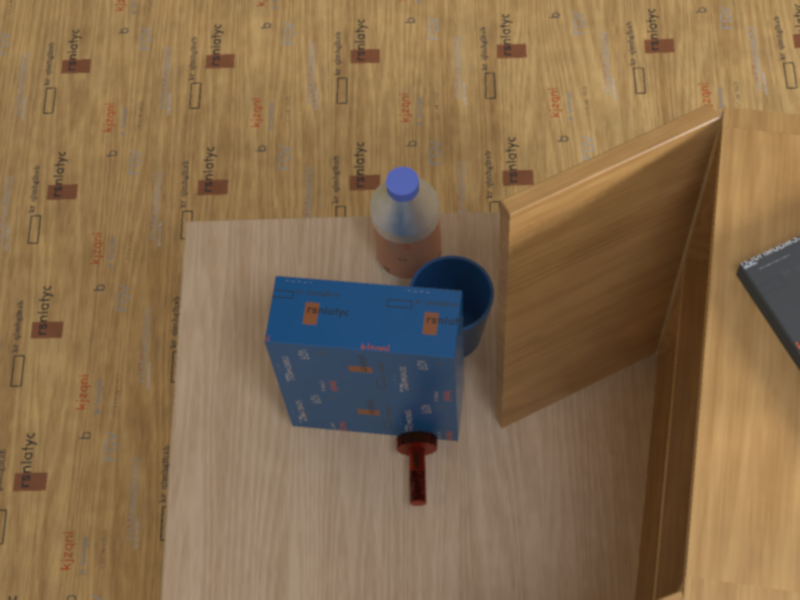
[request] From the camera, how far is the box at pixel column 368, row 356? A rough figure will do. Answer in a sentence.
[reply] The camera depth at the box at pixel column 368, row 356 is 1.2 m.
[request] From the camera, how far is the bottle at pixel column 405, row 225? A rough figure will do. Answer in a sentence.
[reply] The camera depth at the bottle at pixel column 405, row 225 is 1.3 m.
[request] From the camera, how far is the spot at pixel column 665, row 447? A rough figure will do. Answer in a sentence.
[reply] The camera depth at the spot at pixel column 665, row 447 is 1.3 m.
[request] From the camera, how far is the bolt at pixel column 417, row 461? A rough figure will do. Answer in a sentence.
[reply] The camera depth at the bolt at pixel column 417, row 461 is 1.3 m.
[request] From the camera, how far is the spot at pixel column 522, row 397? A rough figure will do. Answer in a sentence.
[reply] The camera depth at the spot at pixel column 522, row 397 is 1.3 m.
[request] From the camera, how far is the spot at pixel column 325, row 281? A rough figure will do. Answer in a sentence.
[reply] The camera depth at the spot at pixel column 325, row 281 is 1.2 m.
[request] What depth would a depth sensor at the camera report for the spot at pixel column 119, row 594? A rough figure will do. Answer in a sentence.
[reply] The spot at pixel column 119, row 594 appears at a camera distance of 2.0 m.
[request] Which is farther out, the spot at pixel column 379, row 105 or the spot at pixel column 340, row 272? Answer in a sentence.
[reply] For the spot at pixel column 379, row 105 versus the spot at pixel column 340, row 272, the deeper object is the spot at pixel column 379, row 105.
